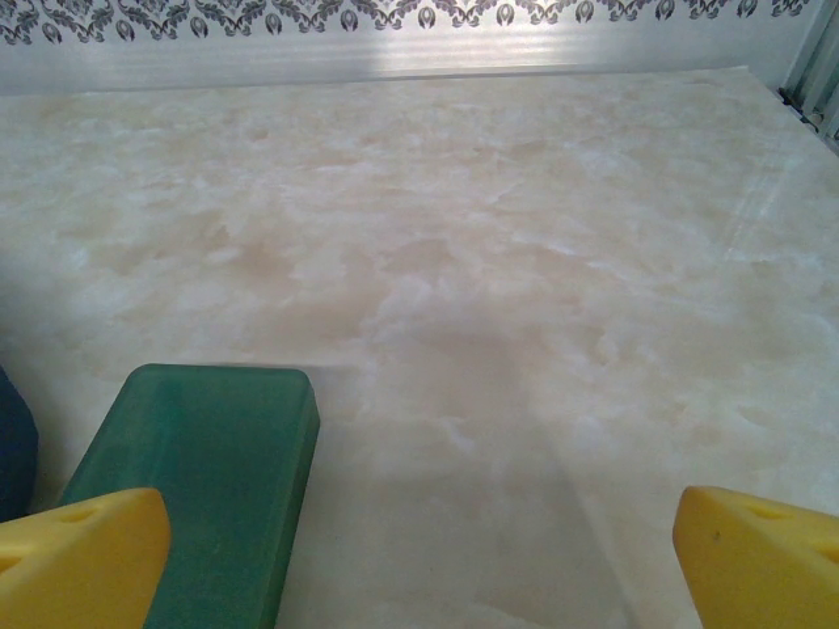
Only counting the approach direction, the navy fabric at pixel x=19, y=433 is forward of the fingertip plane by 3.2 inches.
Laterally, the navy fabric lies away from the gripper tips by 5.8 inches left.
